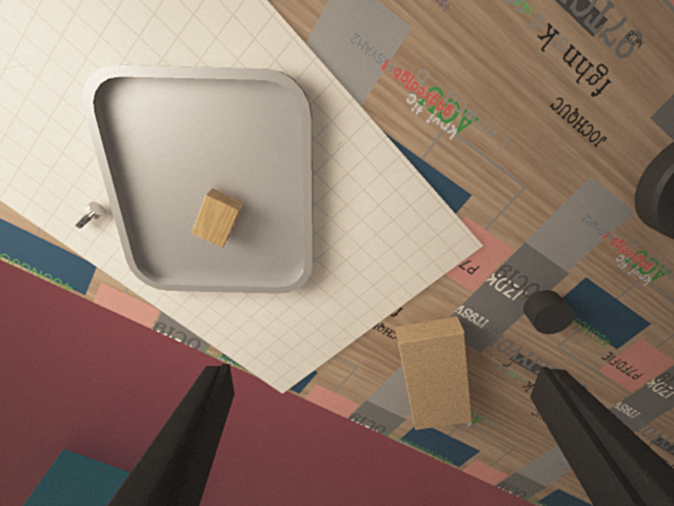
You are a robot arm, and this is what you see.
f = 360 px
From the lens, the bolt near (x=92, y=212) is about 30.4 centimeters away.
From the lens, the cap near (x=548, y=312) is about 34.0 centimeters away.
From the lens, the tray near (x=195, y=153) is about 29.1 centimeters away.
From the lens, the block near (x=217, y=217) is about 29.8 centimeters away.
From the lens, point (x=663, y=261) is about 33.9 centimeters away.
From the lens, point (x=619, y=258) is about 33.8 centimeters away.
